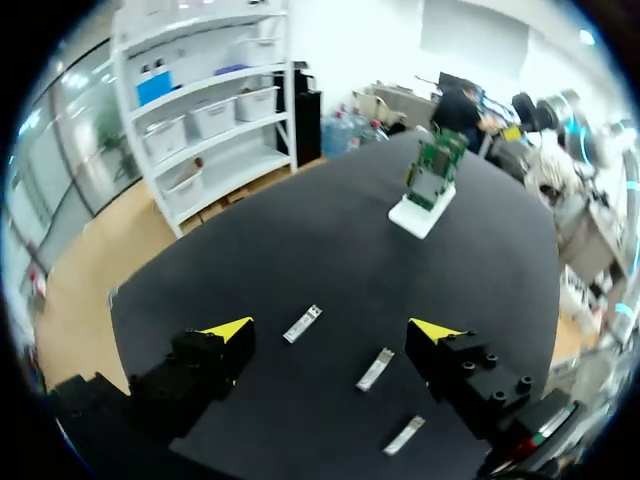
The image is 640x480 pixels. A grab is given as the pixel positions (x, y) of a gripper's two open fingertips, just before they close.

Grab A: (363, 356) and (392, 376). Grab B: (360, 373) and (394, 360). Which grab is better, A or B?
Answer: A

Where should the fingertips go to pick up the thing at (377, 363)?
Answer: [[362, 360], [387, 377]]

